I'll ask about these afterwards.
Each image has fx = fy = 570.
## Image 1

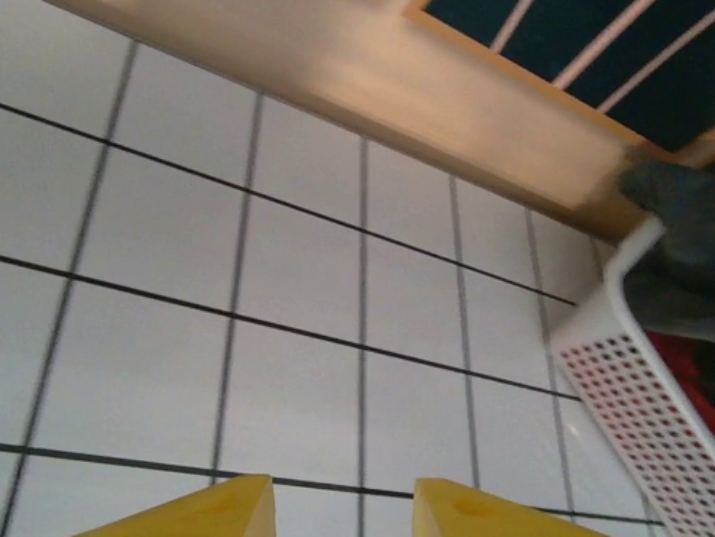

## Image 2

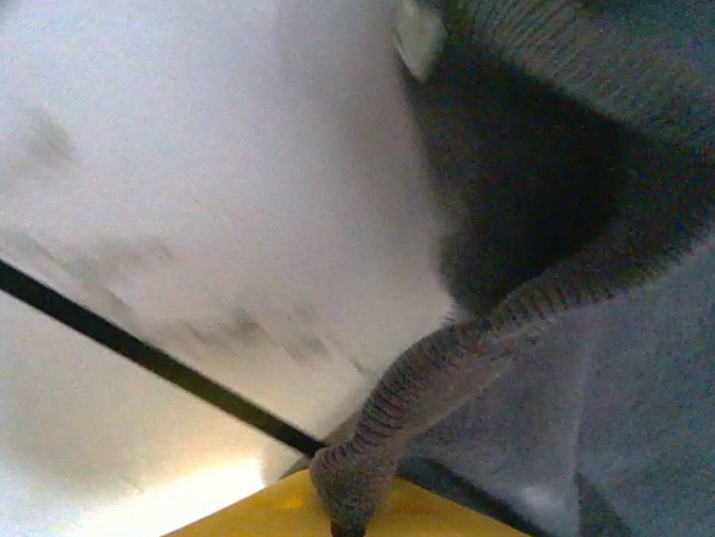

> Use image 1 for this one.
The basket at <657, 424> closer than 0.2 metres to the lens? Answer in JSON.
{"estimate": false}
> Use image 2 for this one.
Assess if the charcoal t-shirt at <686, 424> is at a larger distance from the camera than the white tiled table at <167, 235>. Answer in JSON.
{"estimate": true}
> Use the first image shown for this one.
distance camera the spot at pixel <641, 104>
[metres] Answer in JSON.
{"estimate_m": 0.518}
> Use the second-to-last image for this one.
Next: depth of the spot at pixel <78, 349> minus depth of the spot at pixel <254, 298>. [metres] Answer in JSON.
{"estimate_m": -0.074}
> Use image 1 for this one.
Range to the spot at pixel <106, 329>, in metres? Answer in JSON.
{"estimate_m": 0.322}
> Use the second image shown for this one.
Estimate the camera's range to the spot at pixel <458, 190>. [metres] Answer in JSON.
{"estimate_m": 0.098}
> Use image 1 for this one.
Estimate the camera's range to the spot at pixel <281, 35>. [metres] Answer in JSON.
{"estimate_m": 0.441}
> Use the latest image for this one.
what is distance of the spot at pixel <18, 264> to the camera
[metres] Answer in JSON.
{"estimate_m": 0.079}
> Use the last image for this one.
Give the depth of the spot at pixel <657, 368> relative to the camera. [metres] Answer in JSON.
{"estimate_m": 0.118}
